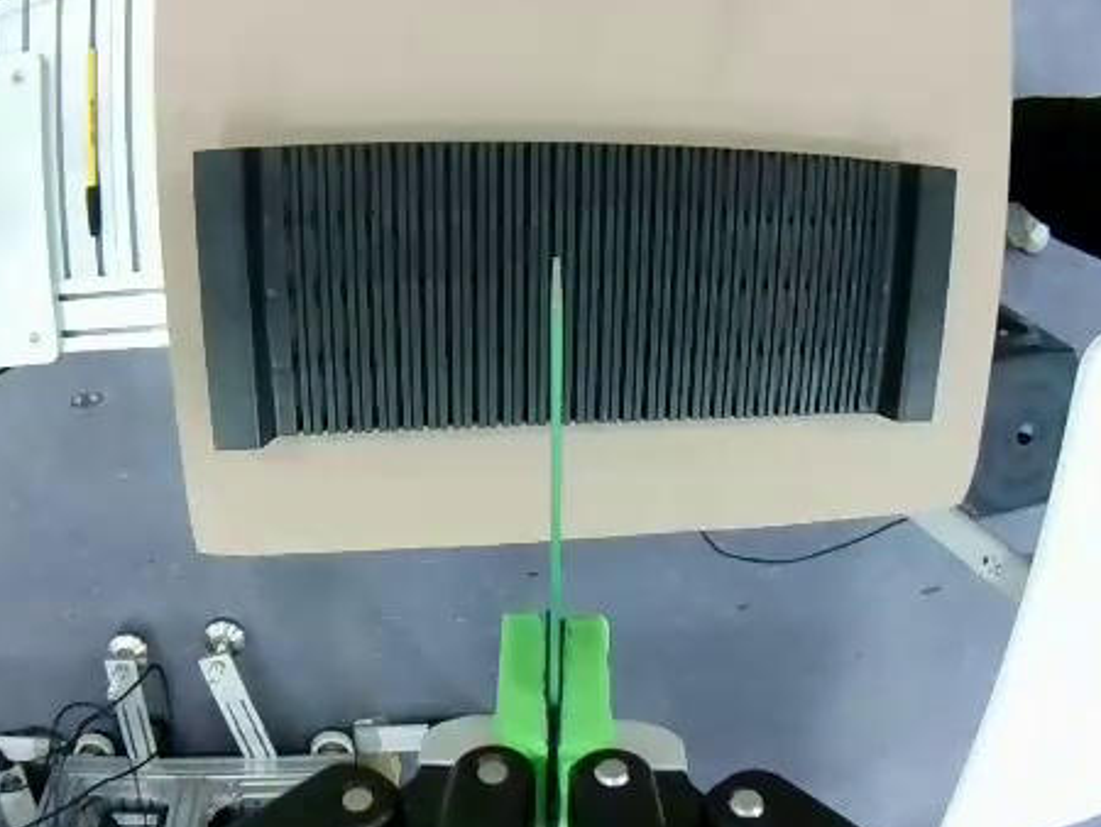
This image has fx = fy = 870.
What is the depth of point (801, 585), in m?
1.738
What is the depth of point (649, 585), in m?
1.682
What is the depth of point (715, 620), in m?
1.731
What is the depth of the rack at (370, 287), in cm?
55.4
